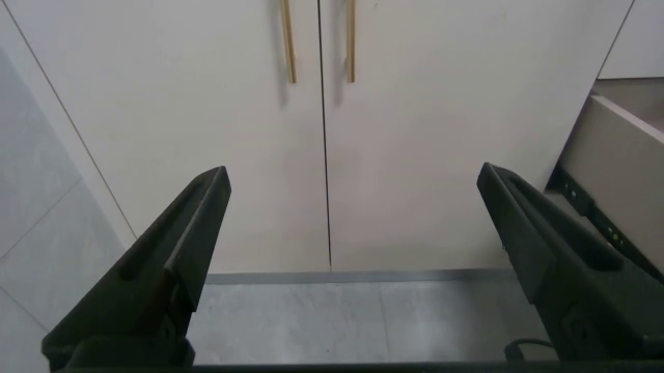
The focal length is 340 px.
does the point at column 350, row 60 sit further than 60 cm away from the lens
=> no
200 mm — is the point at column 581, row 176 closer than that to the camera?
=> no
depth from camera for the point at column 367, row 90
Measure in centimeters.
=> 49.7 cm
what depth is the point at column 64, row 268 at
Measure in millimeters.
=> 547 mm
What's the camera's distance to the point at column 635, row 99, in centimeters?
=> 51.8 cm
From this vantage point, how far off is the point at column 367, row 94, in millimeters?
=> 502 mm
